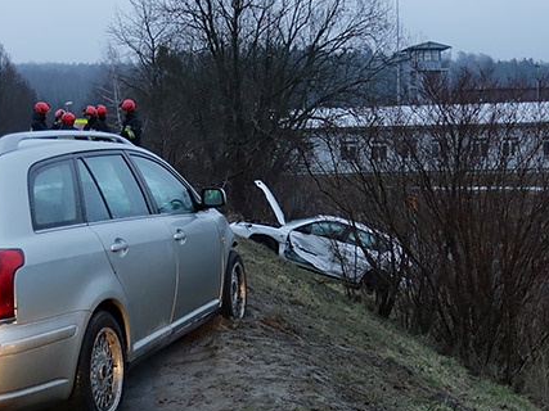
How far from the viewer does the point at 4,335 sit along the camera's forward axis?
169 inches

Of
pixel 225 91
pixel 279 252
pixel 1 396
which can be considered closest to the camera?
pixel 1 396

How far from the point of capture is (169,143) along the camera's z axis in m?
32.2

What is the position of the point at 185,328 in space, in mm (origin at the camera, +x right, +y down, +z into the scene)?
(-629, 871, 6612)

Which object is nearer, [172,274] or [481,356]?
[172,274]

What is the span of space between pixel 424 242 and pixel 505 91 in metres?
2.40

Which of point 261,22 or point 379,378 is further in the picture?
point 261,22

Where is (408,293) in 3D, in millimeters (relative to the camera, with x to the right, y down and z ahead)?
(2042, 1356, 14589)

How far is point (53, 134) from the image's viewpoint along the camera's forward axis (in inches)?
236

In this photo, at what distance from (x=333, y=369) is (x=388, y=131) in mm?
7398

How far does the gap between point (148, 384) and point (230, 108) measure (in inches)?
1264

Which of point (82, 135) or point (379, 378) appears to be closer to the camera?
point (82, 135)

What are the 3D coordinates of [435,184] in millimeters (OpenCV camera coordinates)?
(2287, -296, 13737)

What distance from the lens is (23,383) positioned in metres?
4.40

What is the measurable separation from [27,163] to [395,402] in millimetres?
3424

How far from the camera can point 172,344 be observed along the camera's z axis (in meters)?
7.27

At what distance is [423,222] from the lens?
1387cm

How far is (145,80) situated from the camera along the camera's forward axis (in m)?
41.8

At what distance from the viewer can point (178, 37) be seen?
133 ft

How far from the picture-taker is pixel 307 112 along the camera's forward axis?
119ft

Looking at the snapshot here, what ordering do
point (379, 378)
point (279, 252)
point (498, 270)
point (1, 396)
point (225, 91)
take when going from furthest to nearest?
1. point (225, 91)
2. point (279, 252)
3. point (498, 270)
4. point (379, 378)
5. point (1, 396)

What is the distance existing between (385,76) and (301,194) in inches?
364

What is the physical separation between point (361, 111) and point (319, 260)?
4.05 m
